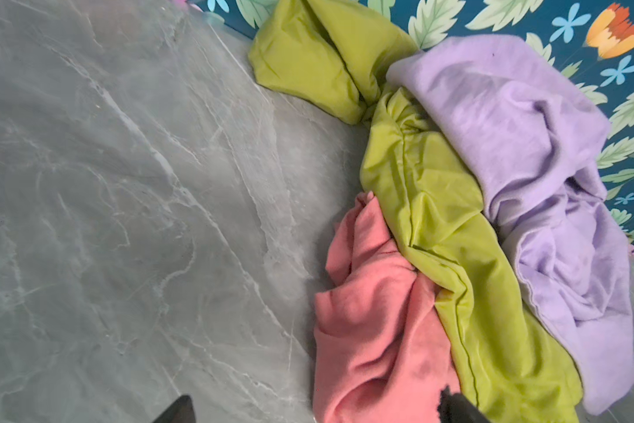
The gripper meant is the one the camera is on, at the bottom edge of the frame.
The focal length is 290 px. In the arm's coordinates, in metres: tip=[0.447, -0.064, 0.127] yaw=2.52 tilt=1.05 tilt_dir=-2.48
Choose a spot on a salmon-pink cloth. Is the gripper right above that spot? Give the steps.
Salmon-pink cloth: pixel (383, 362)
Where the gripper would land: (243, 419)
Error right in the image ≈ 0.074 m
Error up in the image ≈ 0.029 m
Image right, in the arm's axes = (cos(yaw), sin(yaw)) = (cos(2.52), sin(2.52)) = (-0.813, 0.582)
Image up, in the arm's axes = (-sin(yaw), cos(yaw)) = (-0.582, -0.813)
Move = error right · image right + error up · image up = 0.074 · (-0.813, 0.582) + 0.029 · (-0.582, -0.813) = (-0.077, 0.019) m
New position = tip + move = (0.447, -0.064) + (-0.077, 0.019) = (0.370, -0.045) m
Length of the move = √((-0.077)² + 0.019²) = 0.079 m
Lined up (within 0.02 m)? 0.079 ≥ 0.02, so no
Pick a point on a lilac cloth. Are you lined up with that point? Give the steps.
Lilac cloth: pixel (526, 130)
Where the gripper would land: (243, 419)
Error right in the image ≈ 0.151 m
Error up in the image ≈ 0.170 m
Image right, in the arm's axes = (cos(yaw), sin(yaw)) = (cos(2.52), sin(2.52)) = (-0.813, 0.582)
Image up, in the arm's axes = (-sin(yaw), cos(yaw)) = (-0.582, -0.813)
Move = error right · image right + error up · image up = 0.151 · (-0.813, 0.582) + 0.170 · (-0.582, -0.813) = (-0.222, -0.050) m
New position = tip + move = (0.447, -0.064) + (-0.222, -0.050) = (0.225, -0.114) m
Length of the move = √((-0.222)² + (-0.050)²) = 0.228 m
Lined up (within 0.02 m)? 0.228 ≥ 0.02, so no
